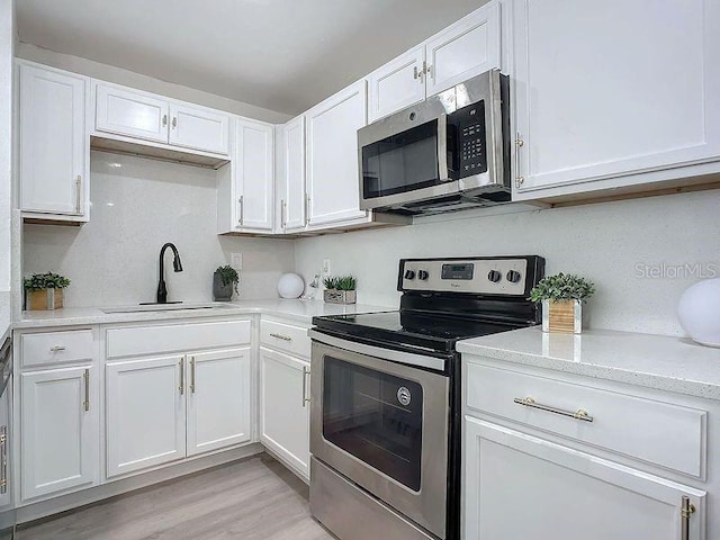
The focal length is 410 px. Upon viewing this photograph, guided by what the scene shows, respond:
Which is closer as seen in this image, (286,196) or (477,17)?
(477,17)

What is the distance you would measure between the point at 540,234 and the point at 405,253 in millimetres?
775

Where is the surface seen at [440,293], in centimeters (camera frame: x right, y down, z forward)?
(39, 11, 199)

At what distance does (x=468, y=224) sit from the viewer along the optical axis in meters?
2.00

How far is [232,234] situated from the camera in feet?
9.64

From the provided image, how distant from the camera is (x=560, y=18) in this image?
4.41ft

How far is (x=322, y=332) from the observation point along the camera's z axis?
1805mm

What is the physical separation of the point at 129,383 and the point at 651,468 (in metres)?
2.11

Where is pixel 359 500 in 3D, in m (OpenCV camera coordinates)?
(0.00, 0.88, 1.58)

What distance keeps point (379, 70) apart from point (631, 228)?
131 centimetres

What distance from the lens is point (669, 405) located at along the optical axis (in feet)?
2.85

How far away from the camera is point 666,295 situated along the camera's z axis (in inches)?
54.0

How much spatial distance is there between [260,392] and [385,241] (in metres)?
1.15

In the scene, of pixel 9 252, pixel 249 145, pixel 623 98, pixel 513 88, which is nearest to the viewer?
pixel 623 98

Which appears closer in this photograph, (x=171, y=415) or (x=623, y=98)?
(x=623, y=98)

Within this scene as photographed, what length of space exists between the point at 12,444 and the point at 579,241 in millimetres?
2406

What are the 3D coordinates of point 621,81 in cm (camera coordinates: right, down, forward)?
(77, -55, 121)

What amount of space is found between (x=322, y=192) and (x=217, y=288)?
1.05m

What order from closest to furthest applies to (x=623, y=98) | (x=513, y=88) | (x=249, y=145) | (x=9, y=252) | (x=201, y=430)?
(x=623, y=98) → (x=513, y=88) → (x=9, y=252) → (x=201, y=430) → (x=249, y=145)

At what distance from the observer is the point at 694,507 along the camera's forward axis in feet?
2.73

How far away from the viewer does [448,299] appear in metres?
1.96

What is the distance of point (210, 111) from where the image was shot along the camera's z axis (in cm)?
260

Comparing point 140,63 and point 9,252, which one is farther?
point 140,63
